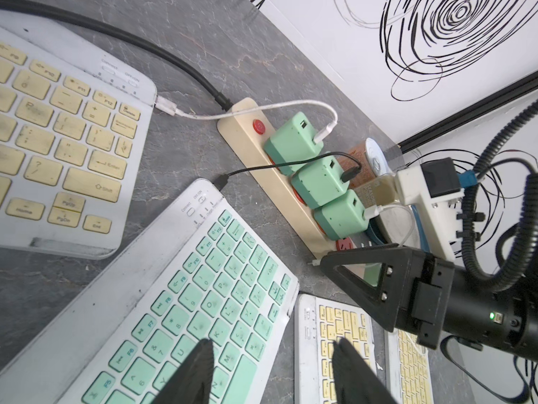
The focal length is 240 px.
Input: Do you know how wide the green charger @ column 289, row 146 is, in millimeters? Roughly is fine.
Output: 50
